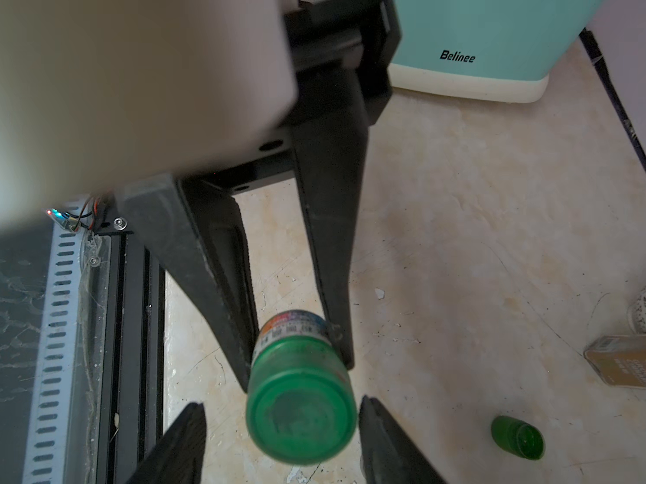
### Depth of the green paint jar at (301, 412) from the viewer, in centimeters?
The green paint jar at (301, 412) lies at roughly 8.8 centimeters from the camera.

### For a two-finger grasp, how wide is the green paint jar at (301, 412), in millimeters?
Edge to edge, the green paint jar at (301, 412) spans 31 millimeters.

